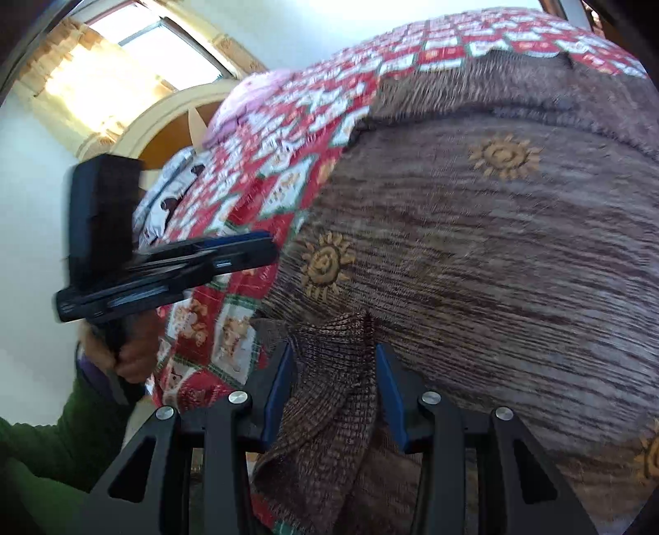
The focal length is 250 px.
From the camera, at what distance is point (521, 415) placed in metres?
0.081

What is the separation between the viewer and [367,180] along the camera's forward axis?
20.2 cm

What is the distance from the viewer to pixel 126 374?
0.147m

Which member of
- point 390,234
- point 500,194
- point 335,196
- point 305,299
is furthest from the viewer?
point 335,196

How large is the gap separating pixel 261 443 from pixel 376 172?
20.7cm

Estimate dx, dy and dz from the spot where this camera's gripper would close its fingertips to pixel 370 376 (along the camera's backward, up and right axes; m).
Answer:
(-0.008, -0.017, 0.021)

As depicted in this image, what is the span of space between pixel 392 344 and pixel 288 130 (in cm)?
50.3

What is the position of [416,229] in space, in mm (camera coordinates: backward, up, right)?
(-155, 34, 54)

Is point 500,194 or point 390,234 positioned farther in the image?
point 390,234

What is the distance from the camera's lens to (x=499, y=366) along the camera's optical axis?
9.8 cm

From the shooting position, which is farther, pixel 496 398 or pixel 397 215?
pixel 397 215

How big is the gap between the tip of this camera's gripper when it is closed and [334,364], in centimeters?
2.7

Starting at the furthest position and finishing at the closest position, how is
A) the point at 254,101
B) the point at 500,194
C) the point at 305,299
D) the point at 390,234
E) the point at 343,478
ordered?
the point at 254,101 > the point at 305,299 > the point at 390,234 > the point at 500,194 > the point at 343,478

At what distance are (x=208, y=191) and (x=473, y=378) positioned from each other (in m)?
0.702

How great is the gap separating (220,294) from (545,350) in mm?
298

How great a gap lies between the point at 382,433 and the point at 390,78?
1.356 feet

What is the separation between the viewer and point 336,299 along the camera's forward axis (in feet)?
0.570

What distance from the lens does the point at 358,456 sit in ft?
0.369

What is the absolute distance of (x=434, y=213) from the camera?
0.494 ft

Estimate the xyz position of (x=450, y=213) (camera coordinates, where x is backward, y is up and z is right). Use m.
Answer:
(-0.143, 0.044, 0.075)

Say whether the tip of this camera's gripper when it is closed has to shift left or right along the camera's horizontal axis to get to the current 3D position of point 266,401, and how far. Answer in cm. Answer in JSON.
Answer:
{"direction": "left", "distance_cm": 2.3}

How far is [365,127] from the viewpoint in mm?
235

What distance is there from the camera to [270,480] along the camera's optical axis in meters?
0.114

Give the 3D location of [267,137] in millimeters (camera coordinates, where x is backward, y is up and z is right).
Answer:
(-531, 357, -159)

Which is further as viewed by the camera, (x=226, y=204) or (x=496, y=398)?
(x=226, y=204)

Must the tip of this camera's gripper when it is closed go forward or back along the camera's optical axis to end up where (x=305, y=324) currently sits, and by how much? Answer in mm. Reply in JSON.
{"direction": "forward", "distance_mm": 50}

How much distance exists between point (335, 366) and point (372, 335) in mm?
30
